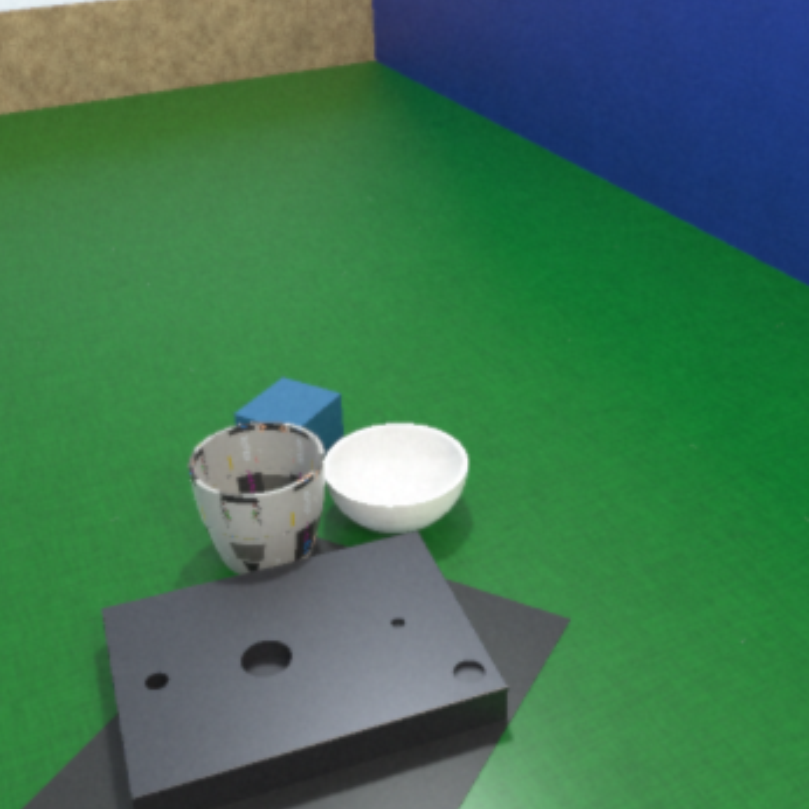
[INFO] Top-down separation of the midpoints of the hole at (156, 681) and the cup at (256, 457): 16.3 centimetres
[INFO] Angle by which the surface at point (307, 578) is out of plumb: 90°
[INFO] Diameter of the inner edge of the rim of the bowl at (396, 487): 10.1 centimetres
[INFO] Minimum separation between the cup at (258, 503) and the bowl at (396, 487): 0.6 centimetres
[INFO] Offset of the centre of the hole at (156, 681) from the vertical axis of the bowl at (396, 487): 24.4 centimetres
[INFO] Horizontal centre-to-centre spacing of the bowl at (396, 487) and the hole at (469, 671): 20.5 centimetres
